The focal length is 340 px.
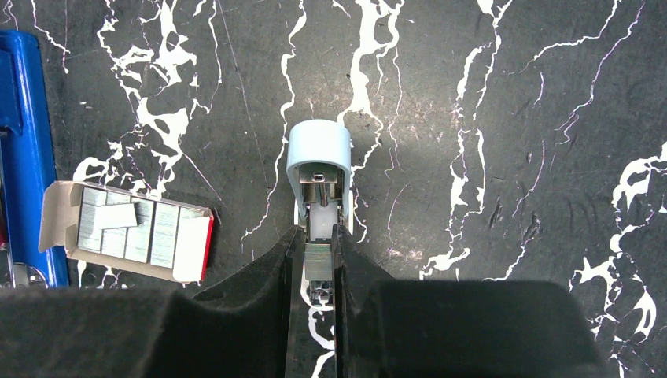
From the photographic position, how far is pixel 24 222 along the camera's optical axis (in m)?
0.177

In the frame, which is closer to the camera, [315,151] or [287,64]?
[315,151]

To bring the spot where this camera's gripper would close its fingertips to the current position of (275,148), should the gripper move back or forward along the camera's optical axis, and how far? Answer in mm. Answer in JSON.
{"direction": "forward", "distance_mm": 29}

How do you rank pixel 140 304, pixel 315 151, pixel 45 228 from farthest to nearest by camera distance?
1. pixel 45 228
2. pixel 315 151
3. pixel 140 304

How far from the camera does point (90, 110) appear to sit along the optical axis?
0.177 metres

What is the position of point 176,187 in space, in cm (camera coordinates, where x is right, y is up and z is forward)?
(-8.5, 0.3, 18.3)

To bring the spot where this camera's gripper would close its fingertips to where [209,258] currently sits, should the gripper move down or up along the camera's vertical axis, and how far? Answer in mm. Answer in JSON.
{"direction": "down", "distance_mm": 19}

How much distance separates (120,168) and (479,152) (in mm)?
190

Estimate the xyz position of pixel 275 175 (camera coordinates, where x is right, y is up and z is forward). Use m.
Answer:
(-0.031, 0.009, 0.180)

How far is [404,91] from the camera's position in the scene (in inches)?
6.80

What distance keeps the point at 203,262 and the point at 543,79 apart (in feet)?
0.642

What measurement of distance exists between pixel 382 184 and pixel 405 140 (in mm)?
26

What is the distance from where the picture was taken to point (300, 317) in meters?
0.192

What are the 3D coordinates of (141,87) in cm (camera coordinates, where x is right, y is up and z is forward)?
(-9.9, 5.5, 17.5)

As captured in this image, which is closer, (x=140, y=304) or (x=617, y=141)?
(x=140, y=304)

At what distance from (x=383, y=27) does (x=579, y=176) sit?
0.419 feet

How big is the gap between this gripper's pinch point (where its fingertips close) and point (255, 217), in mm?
49

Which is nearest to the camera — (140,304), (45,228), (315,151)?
(140,304)

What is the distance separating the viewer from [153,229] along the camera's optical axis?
17.9cm

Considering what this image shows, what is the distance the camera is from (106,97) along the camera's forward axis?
0.176 m

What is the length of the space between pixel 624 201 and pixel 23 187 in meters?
0.314

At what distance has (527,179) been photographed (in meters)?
0.178

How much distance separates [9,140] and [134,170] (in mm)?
59

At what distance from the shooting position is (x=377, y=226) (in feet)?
0.601

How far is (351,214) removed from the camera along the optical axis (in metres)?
0.183

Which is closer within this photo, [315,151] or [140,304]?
[140,304]

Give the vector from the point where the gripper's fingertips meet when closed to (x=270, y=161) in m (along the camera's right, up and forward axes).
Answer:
(-0.025, 0.034, 0.030)
